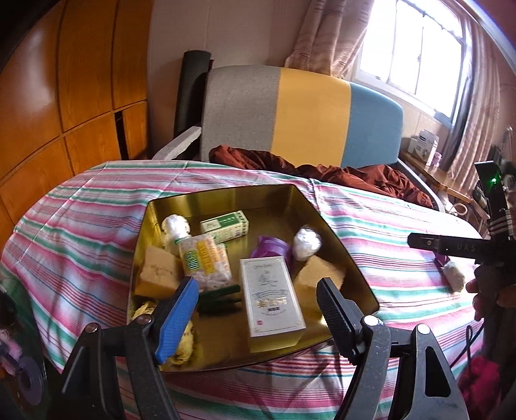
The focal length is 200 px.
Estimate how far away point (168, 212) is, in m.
0.333
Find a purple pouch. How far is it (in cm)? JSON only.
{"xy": [269, 245], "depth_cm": 28.0}
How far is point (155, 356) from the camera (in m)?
0.056
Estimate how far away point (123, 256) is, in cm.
27.4
